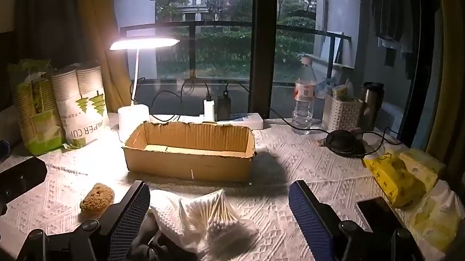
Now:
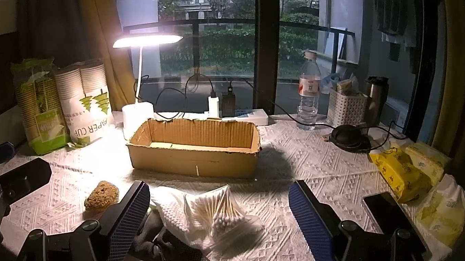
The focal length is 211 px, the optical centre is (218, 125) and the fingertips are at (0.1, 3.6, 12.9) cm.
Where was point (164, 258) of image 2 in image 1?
out of view
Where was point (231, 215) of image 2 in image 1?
[226, 219]
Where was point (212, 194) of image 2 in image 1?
[207, 198]
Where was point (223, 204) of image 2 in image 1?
[218, 208]
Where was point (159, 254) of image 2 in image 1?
[154, 257]
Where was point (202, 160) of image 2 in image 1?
[197, 164]
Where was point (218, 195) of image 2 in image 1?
[212, 199]
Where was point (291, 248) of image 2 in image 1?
[285, 253]
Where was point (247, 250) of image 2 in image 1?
[241, 254]
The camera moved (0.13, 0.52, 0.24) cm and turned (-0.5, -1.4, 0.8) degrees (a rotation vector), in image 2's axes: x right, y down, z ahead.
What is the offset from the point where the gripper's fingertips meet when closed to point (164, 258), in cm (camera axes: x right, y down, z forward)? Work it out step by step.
Same point in image 1: out of view, so can't triangulate
Depth ~ 22.9 cm
Right of the camera ~ -7.1 cm
Down from the camera ~ 17.4 cm
Offset = (right, down, depth) - fingertips = (-7.1, 17.4, 22.9) - (0.1, 3.6, 12.9) = (-7.2, 13.8, 10.0) cm
Between the fingers? no
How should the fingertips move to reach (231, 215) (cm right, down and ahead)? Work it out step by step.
Same point in image 1: (226, 219)
Lens distortion: small
Without the rotation = (226, 219) rotated by (0.5, 1.4, -0.8) degrees = (232, 217)
Disparity in y = 217 - 215 = 2 px, too small to triangulate
Depth ~ 28.2 cm
Right of the camera ~ 1.9 cm
Down from the camera ~ 12.9 cm
Offset = (right, down, depth) - fingertips = (1.9, 12.9, 28.2) - (0.1, 3.6, 12.9) = (1.8, 9.3, 15.3) cm
Between the fingers? no
